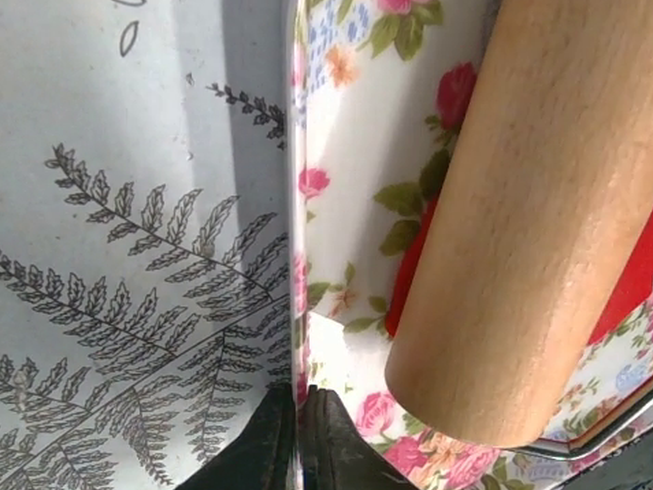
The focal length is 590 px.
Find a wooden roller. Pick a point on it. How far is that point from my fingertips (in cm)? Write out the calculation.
Where the fingertips would meet: at (306, 402), depth ≈ 14.9 cm
Wooden roller: at (604, 60), depth ≈ 9.9 cm
Ahead = object depth - fingertip depth = 9.9 - 14.9 = -5.0 cm
Right of the fingertips ≈ 5.1 cm
Down from the fingertips ≈ -6.4 cm
Straight-line distance = sqrt(ahead^2 + right^2 + down^2) = sqrt((-5.0)^2 + 5.1^2 + (-6.4)^2) = 9.6 cm
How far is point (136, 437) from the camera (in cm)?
13.6
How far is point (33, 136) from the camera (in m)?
0.09
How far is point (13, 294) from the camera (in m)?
0.10
